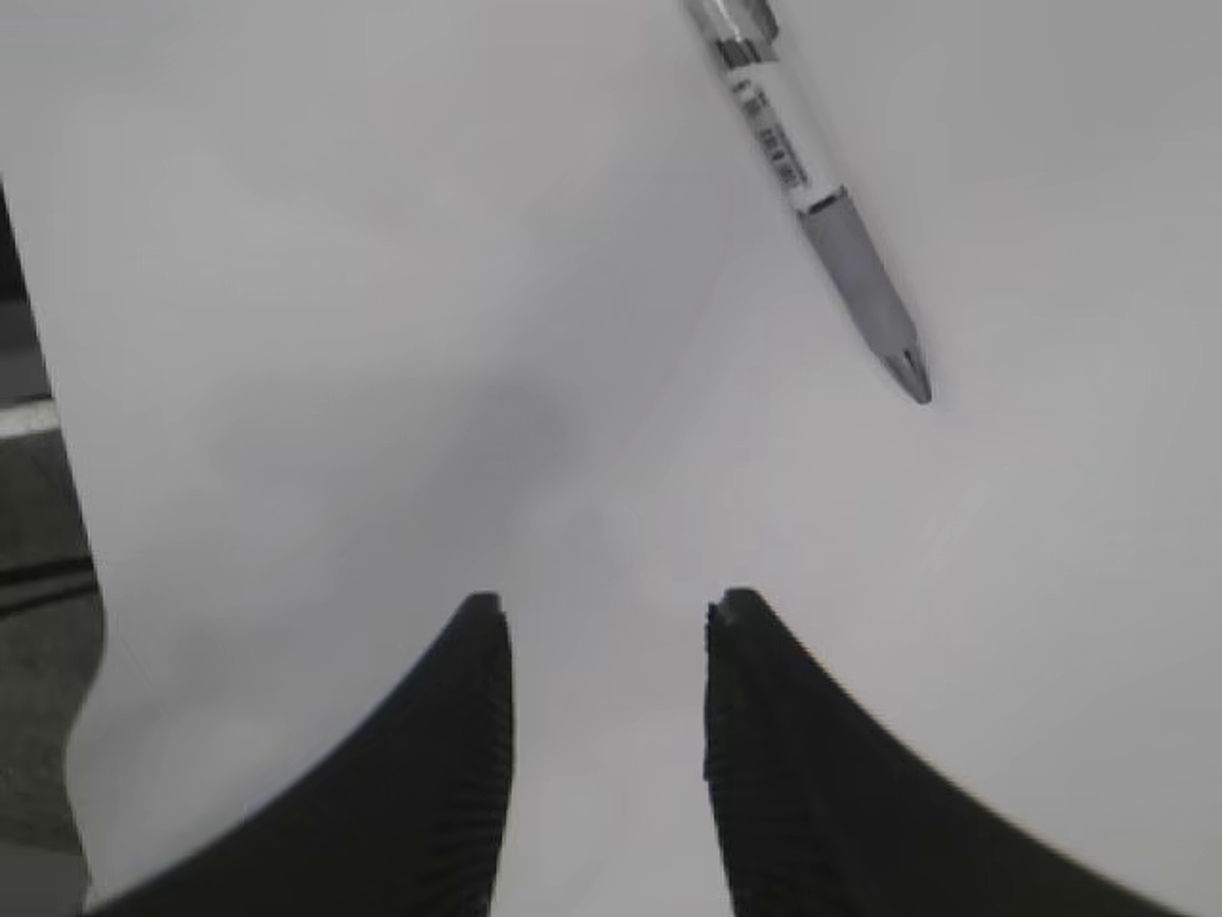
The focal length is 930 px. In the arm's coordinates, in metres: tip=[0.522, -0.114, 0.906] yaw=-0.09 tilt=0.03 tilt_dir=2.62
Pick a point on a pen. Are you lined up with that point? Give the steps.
Pen: at (739, 48)
Spot straight below the gripper: (610, 332)
Error right in the picture: about 0.028 m
Error up in the picture: about 0.064 m
Picture right, in the arm's axes = (cos(yaw), sin(yaw)) = (cos(-0.09), sin(-0.09)) = (0.996, -0.090)
Picture up, in the arm's axes = (-sin(yaw), cos(yaw)) = (0.090, 0.996)
Move = error right * picture right + error up * picture up = 0.028 * (0.996, -0.090) + 0.064 * (0.090, 0.996) = (0.034, 0.061) m
New position = tip + move = (0.522, -0.114) + (0.034, 0.061) = (0.556, -0.053) m
Length of the move = sqrt(0.034^2 + 0.061^2) = 0.070 m
Lined up (within 0.02 m)? 0.070 >= 0.02, so no
